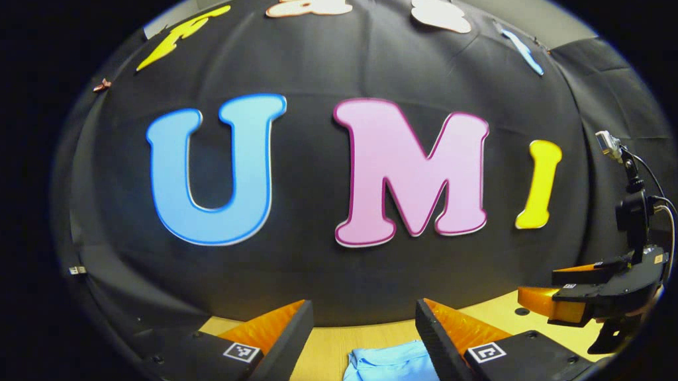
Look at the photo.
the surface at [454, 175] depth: 39.3 cm
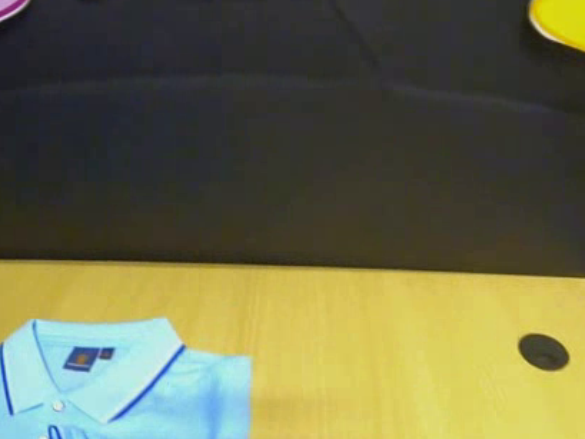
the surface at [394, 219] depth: 45.9 cm
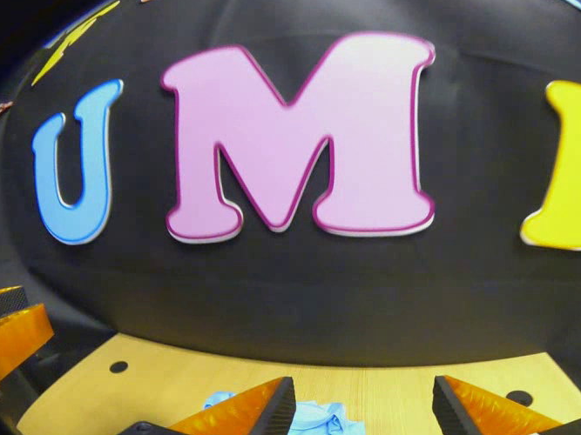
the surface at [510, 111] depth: 25.8 cm
